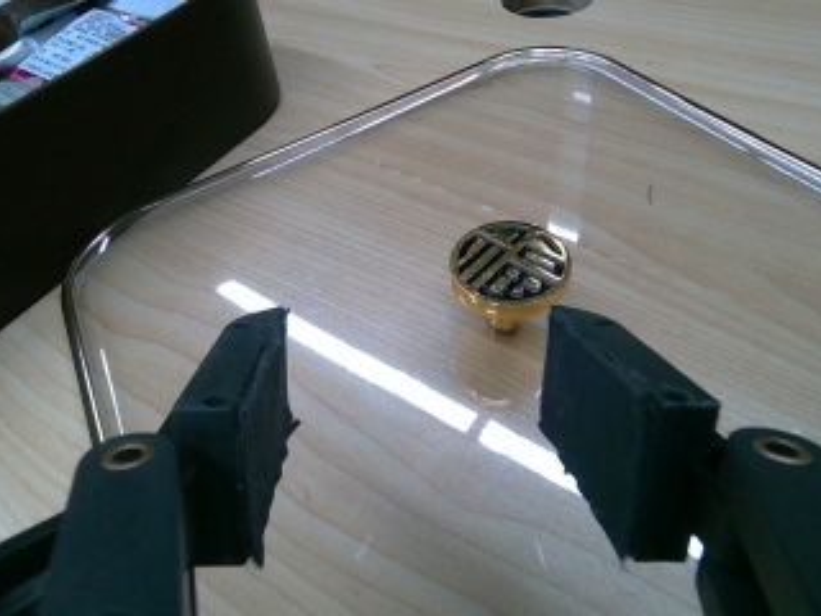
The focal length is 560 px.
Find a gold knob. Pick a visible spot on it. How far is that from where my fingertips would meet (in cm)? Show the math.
Where the fingertips would meet: at (412, 340), depth ~ 11.2 cm
Gold knob: at (511, 260), depth ~ 15.3 cm
Ahead = object depth - fingertip depth = 15.3 - 11.2 = 4.1 cm
Right of the fingertips ~ 3.0 cm
Down from the fingertips ~ -1.9 cm
Distance = sqrt(ahead**2 + right**2 + down**2) = sqrt(4.1**2 + 3.0**2 + (-1.9)**2) = 5.4 cm
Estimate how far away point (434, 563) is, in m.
0.13
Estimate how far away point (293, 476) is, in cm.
15.2
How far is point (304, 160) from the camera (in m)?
0.24
